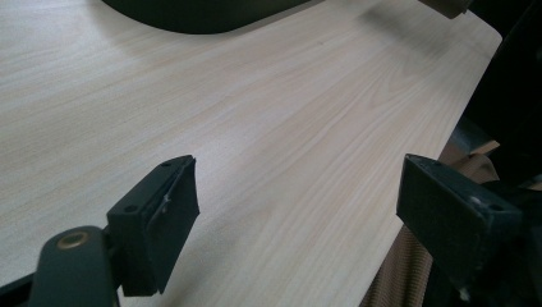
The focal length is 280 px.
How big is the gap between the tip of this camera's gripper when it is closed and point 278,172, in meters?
0.064

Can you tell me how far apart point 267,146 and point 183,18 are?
4.51 inches

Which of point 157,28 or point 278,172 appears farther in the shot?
point 157,28

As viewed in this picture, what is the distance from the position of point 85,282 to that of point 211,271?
0.091m

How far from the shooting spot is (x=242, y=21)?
0.774ft

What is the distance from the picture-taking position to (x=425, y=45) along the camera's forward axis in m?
0.352

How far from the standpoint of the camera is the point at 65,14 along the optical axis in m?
0.185

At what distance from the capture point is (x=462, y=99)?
30.9 cm

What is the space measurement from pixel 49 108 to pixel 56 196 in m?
0.053

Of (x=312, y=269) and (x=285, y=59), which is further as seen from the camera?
(x=285, y=59)

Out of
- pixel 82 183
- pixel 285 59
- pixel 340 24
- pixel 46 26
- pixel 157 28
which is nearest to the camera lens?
pixel 82 183

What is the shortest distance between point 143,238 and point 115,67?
152 millimetres

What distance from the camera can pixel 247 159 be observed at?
175 mm

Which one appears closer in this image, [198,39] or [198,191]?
[198,191]

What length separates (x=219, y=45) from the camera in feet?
0.721

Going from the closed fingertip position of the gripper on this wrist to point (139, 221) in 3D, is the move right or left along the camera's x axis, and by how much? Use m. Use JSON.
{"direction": "left", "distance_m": 0.040}

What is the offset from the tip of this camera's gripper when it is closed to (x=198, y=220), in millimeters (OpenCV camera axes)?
(-48, 28, 32)

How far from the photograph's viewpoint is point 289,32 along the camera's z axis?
262 millimetres

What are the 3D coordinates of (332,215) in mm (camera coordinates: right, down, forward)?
(39, 39, 174)

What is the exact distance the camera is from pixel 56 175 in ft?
0.438

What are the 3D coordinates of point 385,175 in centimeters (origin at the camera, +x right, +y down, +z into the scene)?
(8.5, 1.7, 20.7)

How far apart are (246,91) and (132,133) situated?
8.4cm

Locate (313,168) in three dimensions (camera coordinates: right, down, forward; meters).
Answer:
(0.029, 0.010, 0.189)

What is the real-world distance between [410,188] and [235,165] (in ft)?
0.339

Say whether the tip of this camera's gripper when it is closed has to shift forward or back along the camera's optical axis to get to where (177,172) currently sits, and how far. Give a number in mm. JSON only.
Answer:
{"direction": "back", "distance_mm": 27}

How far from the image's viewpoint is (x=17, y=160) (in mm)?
131

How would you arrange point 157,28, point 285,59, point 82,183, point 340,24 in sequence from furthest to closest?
point 340,24 → point 285,59 → point 157,28 → point 82,183
